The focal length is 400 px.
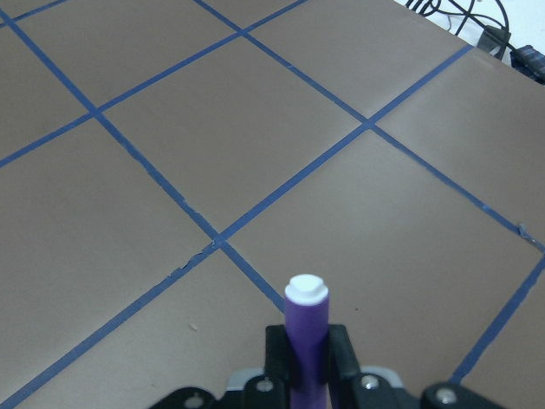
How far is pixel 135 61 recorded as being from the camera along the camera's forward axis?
1.813 feet

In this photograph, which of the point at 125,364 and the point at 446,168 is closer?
the point at 125,364

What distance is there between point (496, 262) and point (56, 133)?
1.684 feet

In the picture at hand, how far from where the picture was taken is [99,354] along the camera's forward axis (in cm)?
35.0

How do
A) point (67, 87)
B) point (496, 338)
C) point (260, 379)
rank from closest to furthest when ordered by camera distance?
point (260, 379), point (496, 338), point (67, 87)

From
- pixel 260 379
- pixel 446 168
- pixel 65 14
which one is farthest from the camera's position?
pixel 65 14

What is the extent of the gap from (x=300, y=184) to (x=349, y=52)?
24.6cm

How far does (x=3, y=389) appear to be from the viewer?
13.09 inches

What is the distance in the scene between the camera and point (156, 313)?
371mm

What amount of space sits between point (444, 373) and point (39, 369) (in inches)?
13.79

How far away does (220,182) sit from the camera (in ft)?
1.479

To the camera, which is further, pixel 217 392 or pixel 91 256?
pixel 91 256

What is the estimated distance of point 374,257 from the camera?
0.408 m

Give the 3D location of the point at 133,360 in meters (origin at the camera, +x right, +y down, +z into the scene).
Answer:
(-0.121, 0.135, 0.348)

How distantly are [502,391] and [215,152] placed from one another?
370 millimetres

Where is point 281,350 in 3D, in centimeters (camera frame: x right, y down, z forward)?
(0.3, 5.0, 13.7)

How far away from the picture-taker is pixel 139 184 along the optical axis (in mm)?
446

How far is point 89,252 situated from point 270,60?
1.142 feet

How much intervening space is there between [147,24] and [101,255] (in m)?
0.373

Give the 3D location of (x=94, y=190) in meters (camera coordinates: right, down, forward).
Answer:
(-0.195, -0.016, 0.440)

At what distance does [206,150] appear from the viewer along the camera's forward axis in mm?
474

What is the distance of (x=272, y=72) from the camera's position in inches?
21.66

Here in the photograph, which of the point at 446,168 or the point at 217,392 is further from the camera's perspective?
the point at 446,168
